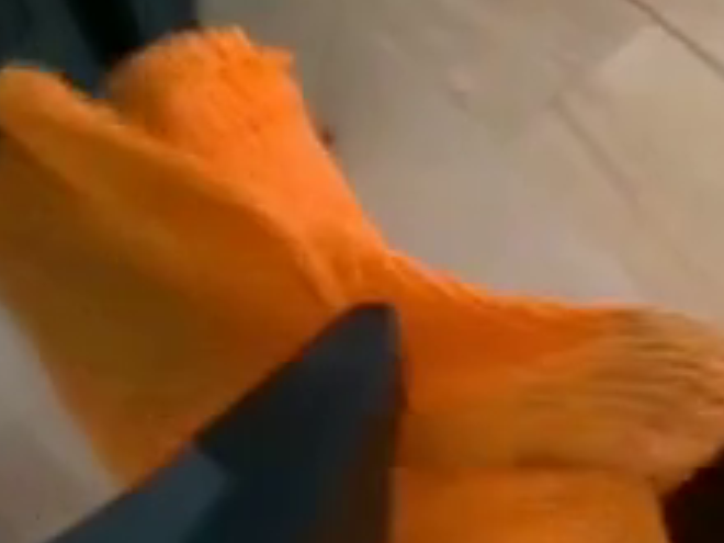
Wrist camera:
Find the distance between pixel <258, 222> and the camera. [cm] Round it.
Close to 11 centimeters.

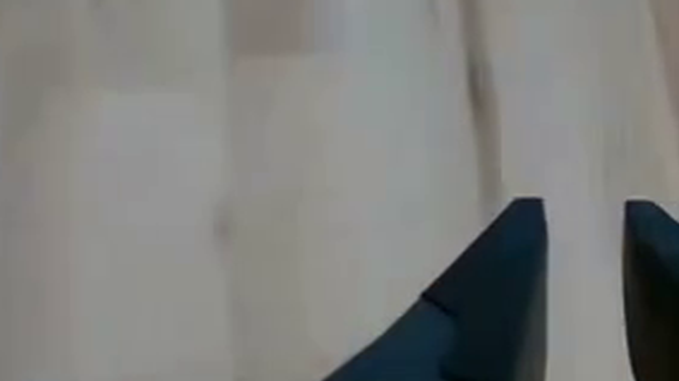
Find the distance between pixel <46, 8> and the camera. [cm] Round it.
Close to 29 centimeters.

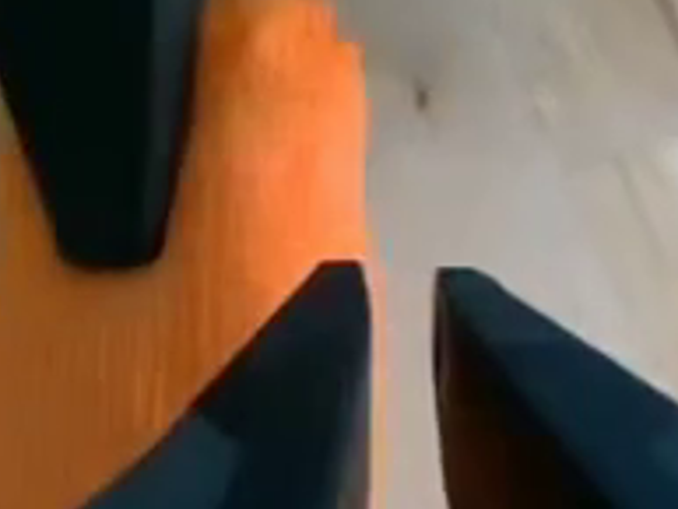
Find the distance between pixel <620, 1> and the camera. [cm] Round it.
Close to 25 centimeters.

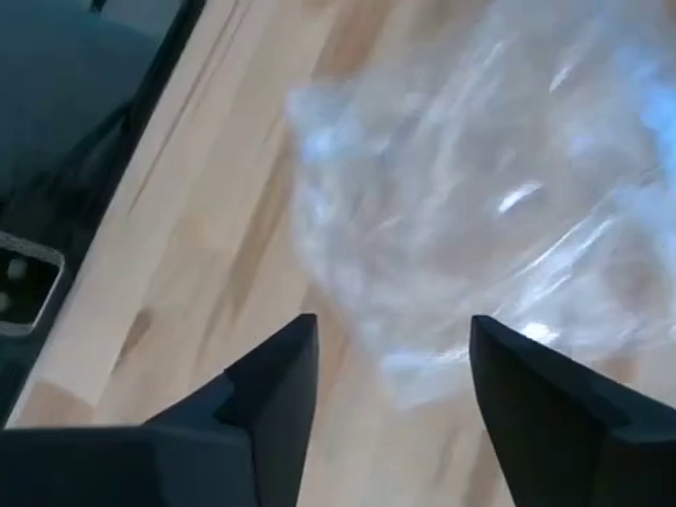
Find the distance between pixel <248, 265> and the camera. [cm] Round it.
Close to 23 centimeters.

